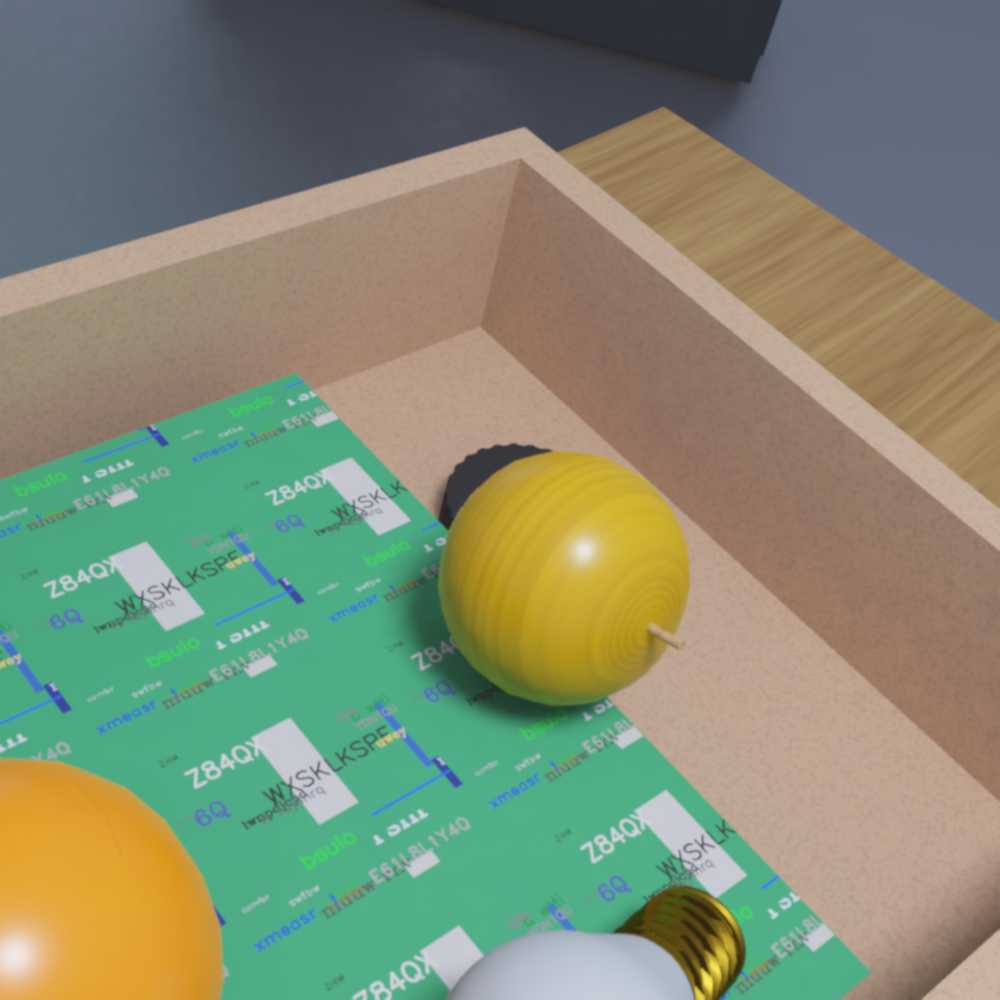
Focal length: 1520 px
depth of point (961, 1)
Roughly is fine. 2350mm
Give me the range from the camera to point (414, 568). Roughly is fine. 420mm
Find the depth of point (307, 705). Roughly is fine. 381mm
how far away is point (884, 442) from the camera in this shot
Roughly is fine. 435mm
Camera-to-point (574, 446) range? Roughly is fine. 517mm
Please report the distance between the lens and point (975, 147). Roughly is fine. 2027mm
Estimate how far from the lens point (518, 220) is. Roughly is fine. 516mm
For the log: distance between point (975, 147) and point (307, 705)? Roughly is fine. 1856mm
